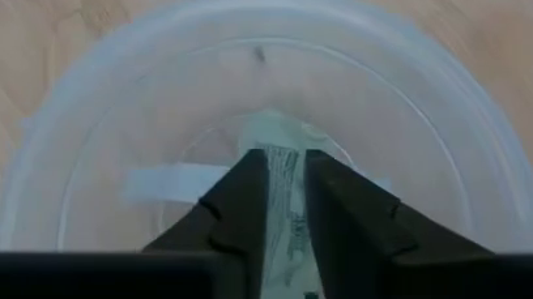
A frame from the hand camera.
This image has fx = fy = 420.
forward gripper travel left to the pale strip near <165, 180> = 2 centimeters
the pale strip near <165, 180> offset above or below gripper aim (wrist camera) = 2 centimeters down
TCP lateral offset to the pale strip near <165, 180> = 4 centimeters to the left
